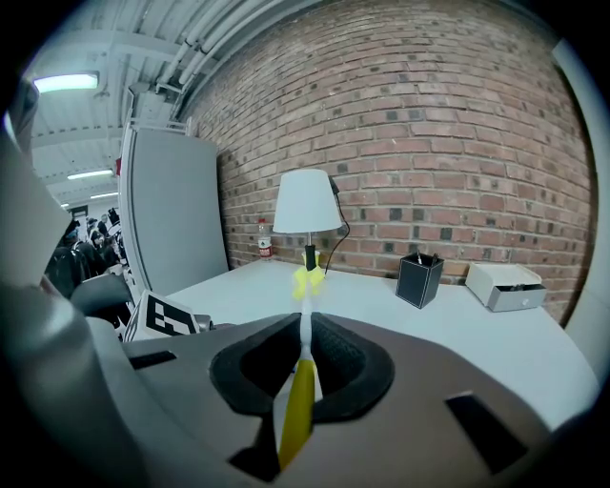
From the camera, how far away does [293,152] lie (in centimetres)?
57.6

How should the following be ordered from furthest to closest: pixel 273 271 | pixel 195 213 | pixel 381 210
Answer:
pixel 195 213
pixel 273 271
pixel 381 210

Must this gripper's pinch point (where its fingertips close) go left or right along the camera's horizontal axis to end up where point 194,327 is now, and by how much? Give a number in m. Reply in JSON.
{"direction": "left", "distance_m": 0.106}

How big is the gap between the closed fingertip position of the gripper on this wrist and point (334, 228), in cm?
30.5

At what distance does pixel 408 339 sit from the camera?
57mm

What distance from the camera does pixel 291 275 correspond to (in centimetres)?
56.5

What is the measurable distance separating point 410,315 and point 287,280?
40.4 centimetres

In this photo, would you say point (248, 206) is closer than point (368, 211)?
No

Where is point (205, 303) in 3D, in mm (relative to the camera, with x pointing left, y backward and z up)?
(317, -376, -193)

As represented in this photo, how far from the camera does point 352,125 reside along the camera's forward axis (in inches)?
17.16

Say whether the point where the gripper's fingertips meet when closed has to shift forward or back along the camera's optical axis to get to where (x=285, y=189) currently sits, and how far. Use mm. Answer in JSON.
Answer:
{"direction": "forward", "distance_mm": 281}

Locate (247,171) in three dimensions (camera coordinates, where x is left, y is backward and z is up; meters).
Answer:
(0.337, -0.733, 0.398)

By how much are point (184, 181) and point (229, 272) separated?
1.847 feet

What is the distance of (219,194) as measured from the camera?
2.995 feet

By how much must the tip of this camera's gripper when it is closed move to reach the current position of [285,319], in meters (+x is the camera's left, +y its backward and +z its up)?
(0.008, 0.013, -0.002)

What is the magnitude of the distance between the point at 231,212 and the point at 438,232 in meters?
1.072

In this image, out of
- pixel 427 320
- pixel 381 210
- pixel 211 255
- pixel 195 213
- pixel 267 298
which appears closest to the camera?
pixel 427 320

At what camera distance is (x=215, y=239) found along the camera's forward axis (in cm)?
82.4

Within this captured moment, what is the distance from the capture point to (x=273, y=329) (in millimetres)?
76

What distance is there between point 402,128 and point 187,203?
1.038 meters

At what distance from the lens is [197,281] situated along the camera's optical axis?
28.31 inches

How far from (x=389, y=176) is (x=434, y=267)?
0.319 m

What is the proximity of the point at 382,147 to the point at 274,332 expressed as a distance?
57.5cm

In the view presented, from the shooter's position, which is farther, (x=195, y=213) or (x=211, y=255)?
(x=211, y=255)

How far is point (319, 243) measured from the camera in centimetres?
60.6

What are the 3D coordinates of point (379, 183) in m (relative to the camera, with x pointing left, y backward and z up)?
(-0.249, -0.445, 0.200)

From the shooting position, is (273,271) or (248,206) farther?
(248,206)
